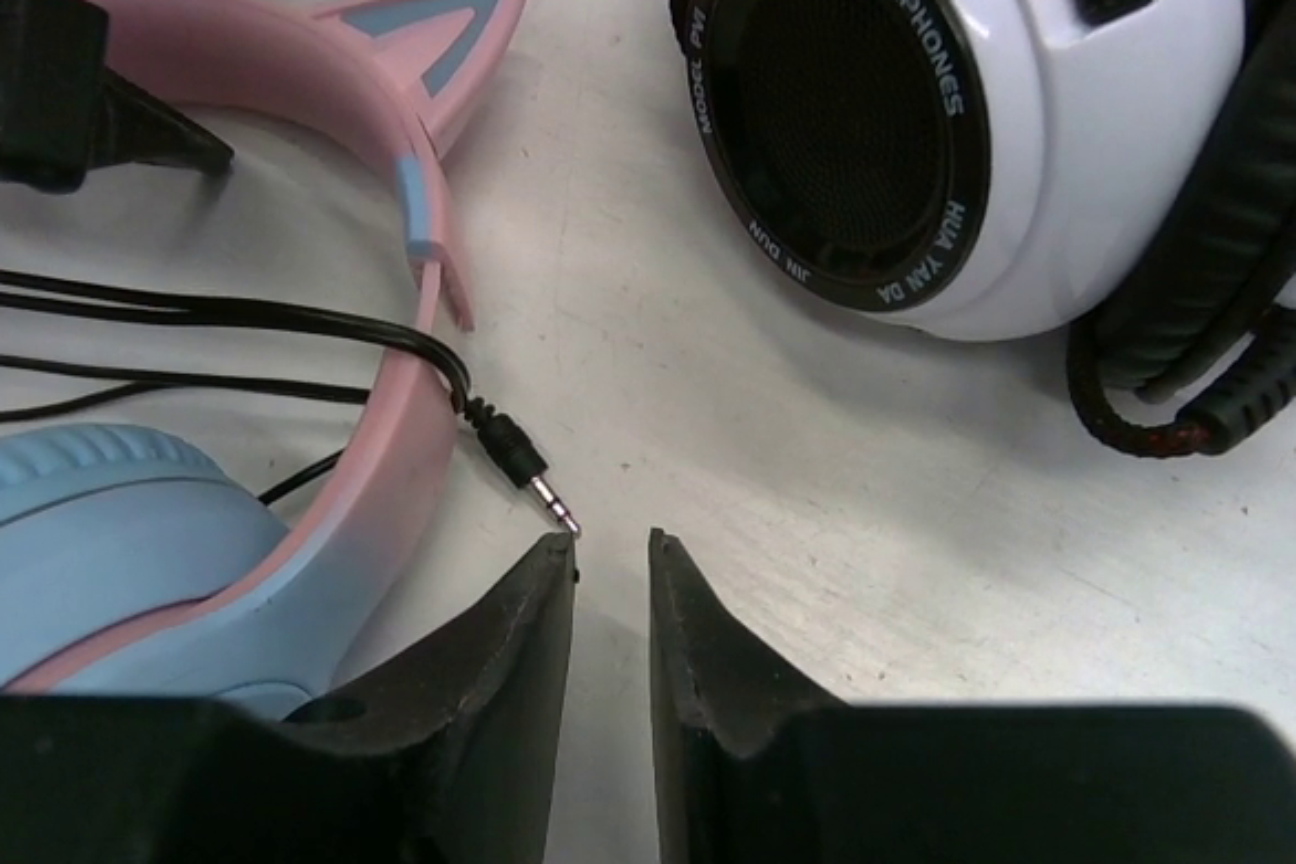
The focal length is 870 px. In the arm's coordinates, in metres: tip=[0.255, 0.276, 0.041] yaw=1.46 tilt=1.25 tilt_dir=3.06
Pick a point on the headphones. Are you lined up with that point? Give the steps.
Headphones: at (985, 129)
Going straight down, the gripper lands at: (621, 588)
Gap right in the picture ~ 0.054 m
Gap up in the picture ~ 0.044 m
Picture right, in the arm's axes = (cos(yaw), sin(yaw)) = (cos(1.46), sin(1.46)) = (0.111, 0.994)
Picture up, in the arm's axes = (-sin(yaw), cos(yaw)) = (-0.994, 0.111)
Move = gap right * picture right + gap up * picture up = 0.054 * (0.111, 0.994) + 0.044 * (-0.994, 0.111) = (-0.038, 0.059) m
Goal = tip + move = (0.255, 0.276) + (-0.038, 0.059) = (0.217, 0.335) m
Length of the move = sqrt((-0.038)**2 + 0.059**2) = 0.070 m
Lined up (within 0.02 m)? 0.070 >= 0.02, so no
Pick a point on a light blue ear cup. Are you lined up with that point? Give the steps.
Light blue ear cup: at (80, 527)
Going straight down, the gripper lands at: (621, 588)
Gap right in the picture ~ -0.066 m
Gap up in the picture ~ -0.006 m, ignoring height (the point only appears above the landing spot because of the viewpoint)
Picture right, in the arm's axes = (cos(yaw), sin(yaw)) = (cos(1.46), sin(1.46)) = (0.111, 0.994)
Picture up, in the arm's axes = (-sin(yaw), cos(yaw)) = (-0.994, 0.111)
Move = gap right * picture right + gap up * picture up = -0.066 * (0.111, 0.994) + (-0.006) * (-0.994, 0.111) = (-0.001, -0.066) m
Goal = tip + move = (0.255, 0.276) + (-0.001, -0.066) = (0.254, 0.210) m
Length of the move = sqrt((-0.001)**2 + (-0.066)**2) = 0.066 m
Lined up (within 0.02 m)? 0.066 >= 0.02, so no
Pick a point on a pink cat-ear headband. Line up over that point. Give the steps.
Pink cat-ear headband: at (381, 71)
Going straight down, the gripper lands at: (621, 588)
Gap right in the picture ~ -0.048 m
Gap up in the picture ~ 0.099 m
Picture right, in the arm's axes = (cos(yaw), sin(yaw)) = (cos(1.46), sin(1.46)) = (0.111, 0.994)
Picture up, in the arm's axes = (-sin(yaw), cos(yaw)) = (-0.994, 0.111)
Move = gap right * picture right + gap up * picture up = -0.048 * (0.111, 0.994) + 0.099 * (-0.994, 0.111) = (-0.104, -0.037) m
Goal = tip + move = (0.255, 0.276) + (-0.104, -0.037) = (0.151, 0.239) m
Length of the move = sqrt((-0.104)**2 + (-0.037)**2) = 0.110 m
Lined up already (within 0.02 m)? 0.110 >= 0.02, so no
